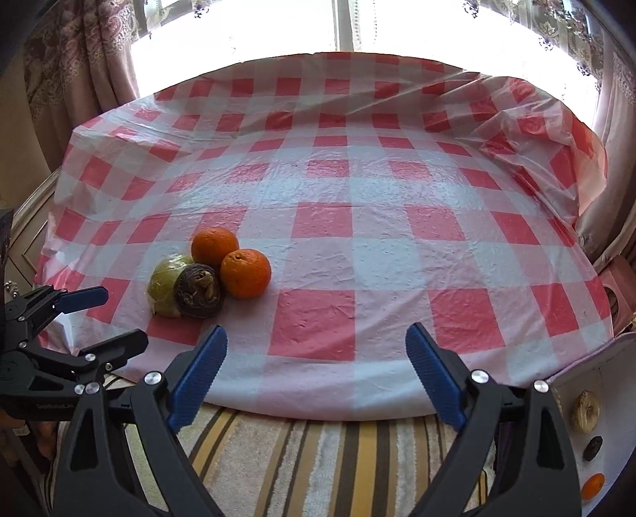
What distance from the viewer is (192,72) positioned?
462mm

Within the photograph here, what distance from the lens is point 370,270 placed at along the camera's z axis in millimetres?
192

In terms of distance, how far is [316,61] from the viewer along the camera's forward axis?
43.3 cm

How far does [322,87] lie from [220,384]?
57.6 cm

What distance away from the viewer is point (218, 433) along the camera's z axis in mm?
109

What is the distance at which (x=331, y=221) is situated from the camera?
0.235 m

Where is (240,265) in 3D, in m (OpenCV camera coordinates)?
(-0.053, 0.002, 0.164)

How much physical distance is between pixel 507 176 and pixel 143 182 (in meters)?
0.645

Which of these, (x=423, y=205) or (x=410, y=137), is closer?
(x=423, y=205)

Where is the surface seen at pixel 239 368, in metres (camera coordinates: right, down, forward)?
(-0.051, 0.070, 0.145)

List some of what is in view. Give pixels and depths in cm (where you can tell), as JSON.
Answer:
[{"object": "pink stool", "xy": [620, 294]}, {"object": "dark fruit", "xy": [197, 291], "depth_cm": 15.6}, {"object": "orange", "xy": [593, 486]}, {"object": "pale fruit", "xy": [586, 411]}, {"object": "striped cushion", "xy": [318, 457], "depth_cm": 10.2}]

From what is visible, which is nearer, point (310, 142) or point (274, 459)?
point (274, 459)

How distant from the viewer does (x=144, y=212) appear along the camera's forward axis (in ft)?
0.969

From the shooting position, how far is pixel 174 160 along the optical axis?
400mm

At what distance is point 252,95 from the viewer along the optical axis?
1.536ft

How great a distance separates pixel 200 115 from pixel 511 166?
0.647 meters

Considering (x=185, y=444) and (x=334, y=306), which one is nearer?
(x=185, y=444)
